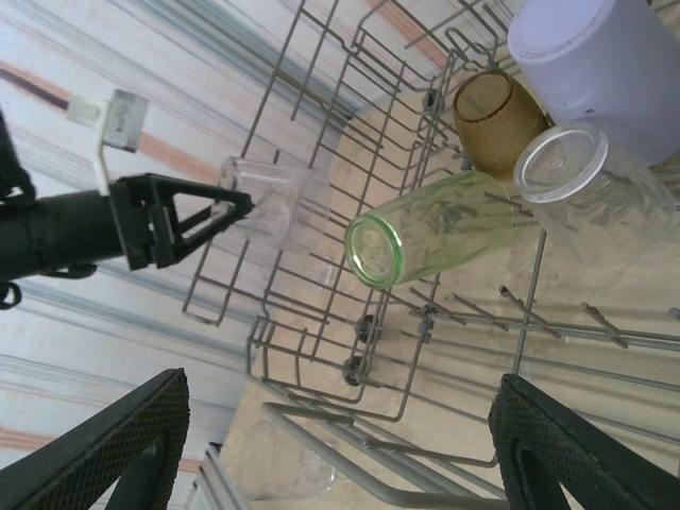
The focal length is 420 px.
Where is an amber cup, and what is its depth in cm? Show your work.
Position in the image: (499, 117)
Opposite edges: (469, 157), (520, 84)
Span in the image = sqrt((520 - 469)^2 + (157 - 84)^2) = 89 px
Physical span ≈ 7.0 cm
Distance from the camera = focal length * physical span / span in the image = 420 * 7.0 / 89 = 33.0 cm
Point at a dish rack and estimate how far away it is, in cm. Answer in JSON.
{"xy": [351, 353], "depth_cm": 53.7}
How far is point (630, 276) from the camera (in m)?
0.31
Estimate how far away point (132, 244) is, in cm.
29.9
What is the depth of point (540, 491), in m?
0.08
